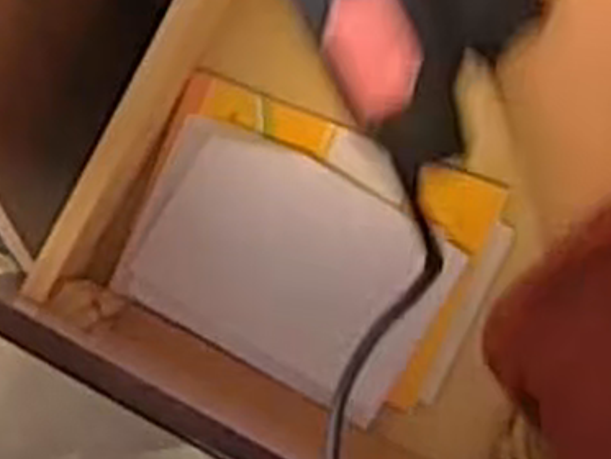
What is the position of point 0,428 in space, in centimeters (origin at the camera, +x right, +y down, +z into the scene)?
(-21.3, 13.9, 86.6)

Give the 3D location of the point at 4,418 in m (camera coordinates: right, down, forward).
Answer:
(-0.210, 0.132, 0.867)

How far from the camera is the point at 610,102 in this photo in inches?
10.90

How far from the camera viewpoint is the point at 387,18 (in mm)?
257

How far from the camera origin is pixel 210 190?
664mm

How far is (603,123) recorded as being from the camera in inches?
11.01

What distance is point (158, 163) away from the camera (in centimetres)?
65.4

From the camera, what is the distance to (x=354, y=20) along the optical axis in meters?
0.257

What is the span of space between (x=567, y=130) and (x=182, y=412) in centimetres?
29.4

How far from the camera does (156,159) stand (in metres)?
0.653

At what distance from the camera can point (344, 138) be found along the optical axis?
0.673 m

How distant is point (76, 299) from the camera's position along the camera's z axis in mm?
584

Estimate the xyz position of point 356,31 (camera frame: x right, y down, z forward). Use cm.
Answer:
(0.9, -3.8, 25.8)

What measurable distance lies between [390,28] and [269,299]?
1.416 ft
